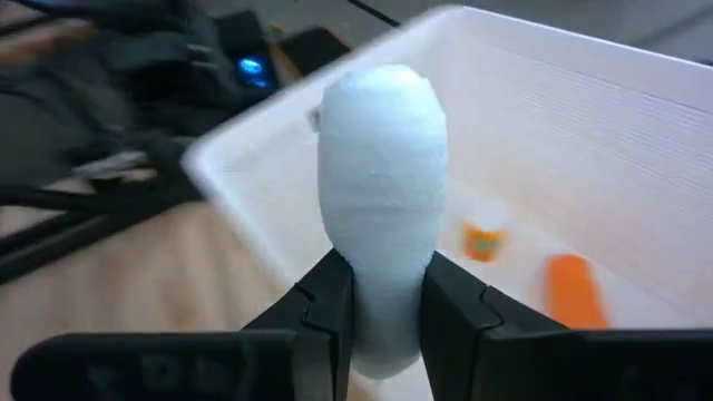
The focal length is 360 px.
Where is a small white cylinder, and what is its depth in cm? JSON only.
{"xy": [381, 189], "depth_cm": 8.0}
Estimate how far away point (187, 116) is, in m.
0.322
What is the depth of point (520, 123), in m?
0.366
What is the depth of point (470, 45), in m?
0.362
